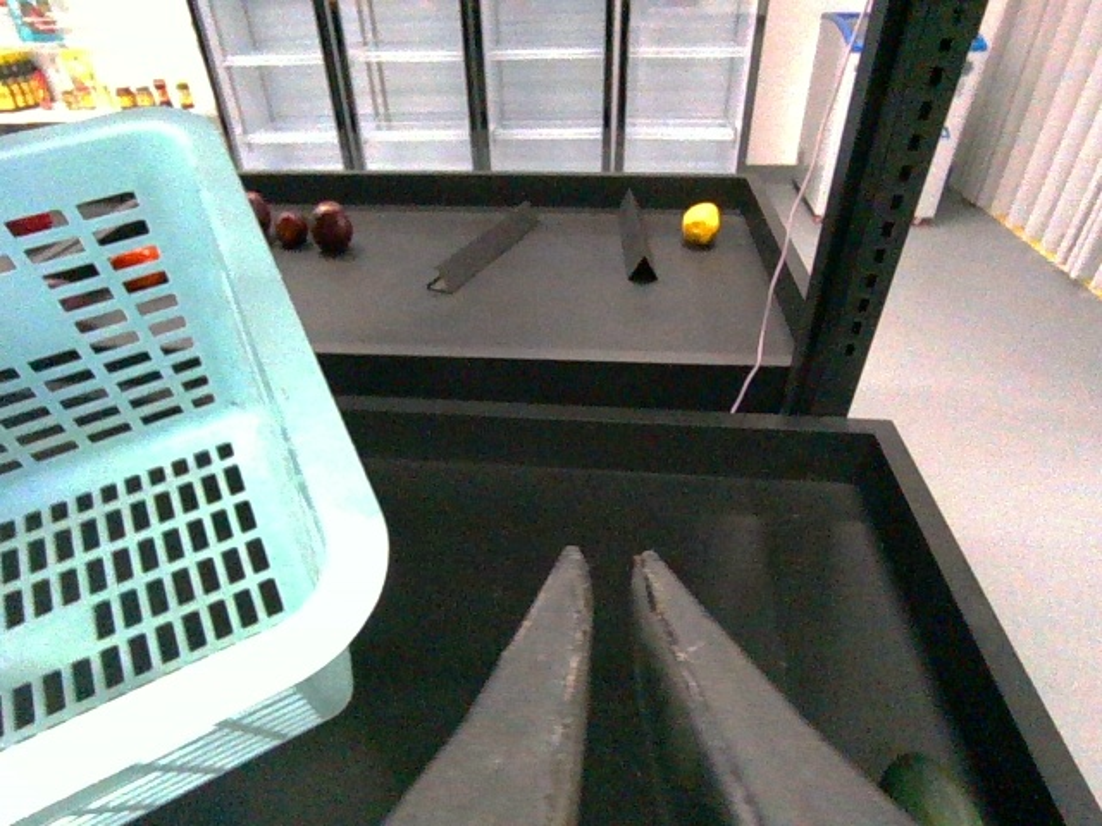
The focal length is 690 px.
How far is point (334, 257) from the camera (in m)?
1.221
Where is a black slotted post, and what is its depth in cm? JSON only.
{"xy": [879, 191], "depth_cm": 59.5}
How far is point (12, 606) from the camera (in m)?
0.375
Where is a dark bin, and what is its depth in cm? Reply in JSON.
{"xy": [896, 518], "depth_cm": 64.6}
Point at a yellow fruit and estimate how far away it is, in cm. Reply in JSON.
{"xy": [701, 222], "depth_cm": 123.0}
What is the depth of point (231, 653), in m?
0.165
